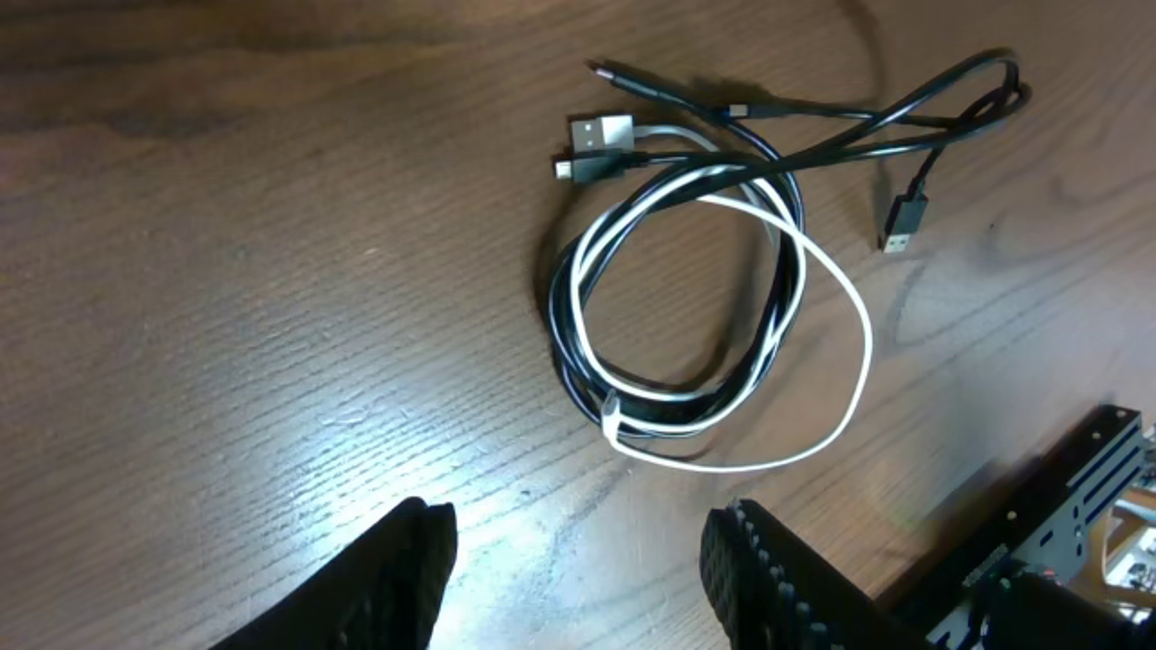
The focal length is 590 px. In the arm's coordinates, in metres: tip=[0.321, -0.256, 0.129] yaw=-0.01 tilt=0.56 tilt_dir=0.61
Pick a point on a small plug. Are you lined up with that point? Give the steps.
Small plug: pixel (909, 206)
Where the gripper would land: (411, 368)
Error right in the image: about 0.241 m
Error up in the image: about 0.066 m
Image right, in the arm's axes = (cos(yaw), sin(yaw)) = (cos(-0.01), sin(-0.01)) = (1.000, -0.010)
Image up, in the arm's axes = (-sin(yaw), cos(yaw)) = (0.010, 1.000)
Move = error right * image right + error up * image up = 0.241 * (1.000, -0.010) + 0.066 * (0.010, 1.000) = (0.242, 0.064) m
Target = tip + move = (0.321, -0.256) + (0.242, 0.064) = (0.563, -0.192) m
Distance to move = sqrt(0.242^2 + 0.064^2) = 0.250 m
Lined up (within 0.02 m)? 0.250 >= 0.02, so no
